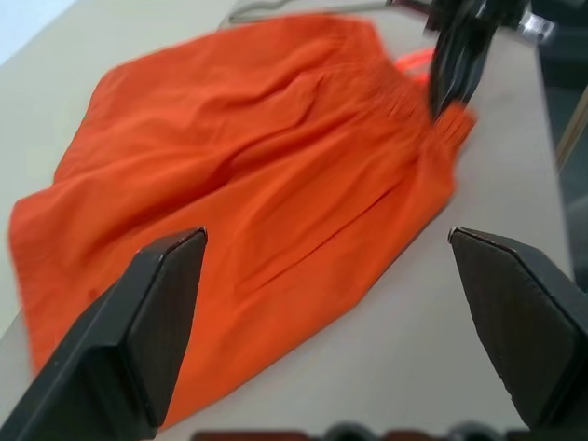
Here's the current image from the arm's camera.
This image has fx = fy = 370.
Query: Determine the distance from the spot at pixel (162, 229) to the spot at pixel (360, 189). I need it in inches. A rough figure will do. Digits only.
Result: 6
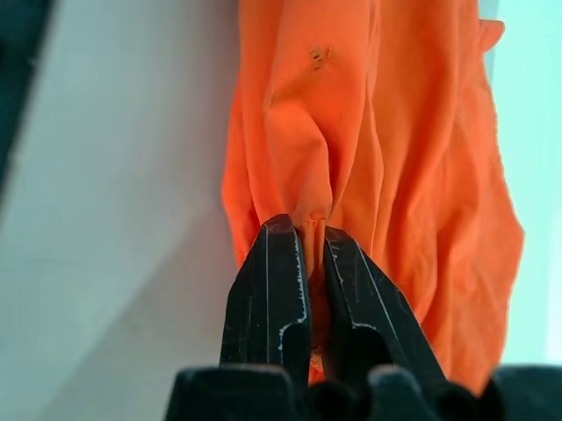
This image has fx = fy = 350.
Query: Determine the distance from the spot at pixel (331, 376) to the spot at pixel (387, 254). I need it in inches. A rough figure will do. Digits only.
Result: 3
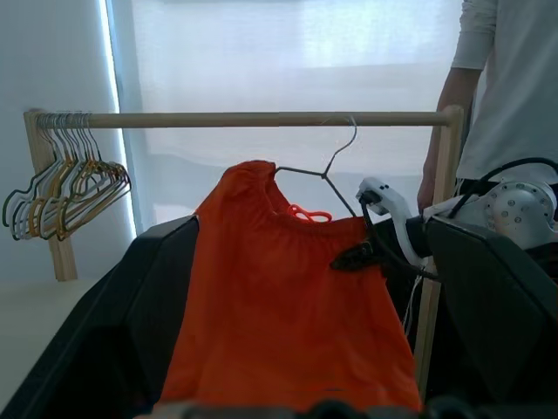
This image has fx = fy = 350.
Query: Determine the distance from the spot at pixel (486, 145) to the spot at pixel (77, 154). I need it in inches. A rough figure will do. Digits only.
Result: 31
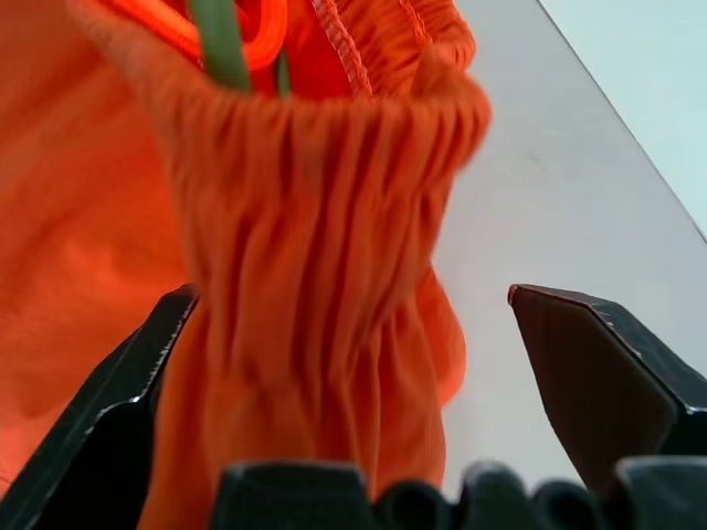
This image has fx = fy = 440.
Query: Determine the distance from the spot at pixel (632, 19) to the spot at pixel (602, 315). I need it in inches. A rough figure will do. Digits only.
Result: 14
